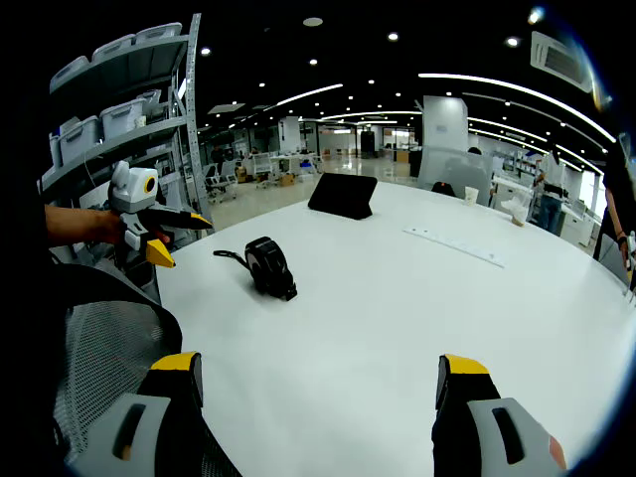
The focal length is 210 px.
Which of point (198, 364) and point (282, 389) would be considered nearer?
point (198, 364)

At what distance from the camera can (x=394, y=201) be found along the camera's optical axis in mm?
771

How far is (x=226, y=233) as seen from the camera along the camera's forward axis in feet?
1.97

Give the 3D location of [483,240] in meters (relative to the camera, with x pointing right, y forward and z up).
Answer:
(0.469, 0.472, 0.033)

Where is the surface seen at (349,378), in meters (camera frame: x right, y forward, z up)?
(0.033, 0.206, -0.142)

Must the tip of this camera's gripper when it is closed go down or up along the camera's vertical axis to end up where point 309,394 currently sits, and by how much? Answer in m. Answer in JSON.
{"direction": "down", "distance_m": 0.091}

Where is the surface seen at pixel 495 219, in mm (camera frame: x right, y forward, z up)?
(710, 628, 136)

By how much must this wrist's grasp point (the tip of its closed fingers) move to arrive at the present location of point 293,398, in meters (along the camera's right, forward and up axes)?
(-0.032, 0.060, -0.095)

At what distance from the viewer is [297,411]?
17.1 centimetres

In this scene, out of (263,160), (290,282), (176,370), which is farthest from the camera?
(263,160)

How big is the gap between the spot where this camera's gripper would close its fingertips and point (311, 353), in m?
0.13

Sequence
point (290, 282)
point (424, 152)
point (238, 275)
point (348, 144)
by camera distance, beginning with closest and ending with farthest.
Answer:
point (290, 282)
point (238, 275)
point (424, 152)
point (348, 144)

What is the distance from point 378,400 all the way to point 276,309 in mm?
195

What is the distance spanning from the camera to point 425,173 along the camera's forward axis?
107.0 cm

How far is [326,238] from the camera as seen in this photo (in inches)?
19.86

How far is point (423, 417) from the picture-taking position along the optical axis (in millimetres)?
149

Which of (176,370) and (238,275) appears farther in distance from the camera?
(238,275)

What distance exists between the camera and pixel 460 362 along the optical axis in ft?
0.28

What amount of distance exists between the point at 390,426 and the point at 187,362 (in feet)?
0.63

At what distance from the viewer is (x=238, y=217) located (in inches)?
105.92

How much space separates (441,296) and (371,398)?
0.703 feet

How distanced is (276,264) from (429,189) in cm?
110.0

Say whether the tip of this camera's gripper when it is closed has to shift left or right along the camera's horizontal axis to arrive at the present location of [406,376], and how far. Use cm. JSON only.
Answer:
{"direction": "right", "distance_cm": 9.7}

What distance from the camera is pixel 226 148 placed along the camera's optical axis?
4.72m

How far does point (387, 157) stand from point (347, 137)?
1.16m

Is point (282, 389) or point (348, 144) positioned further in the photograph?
point (348, 144)

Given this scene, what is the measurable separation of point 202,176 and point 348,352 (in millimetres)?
1019
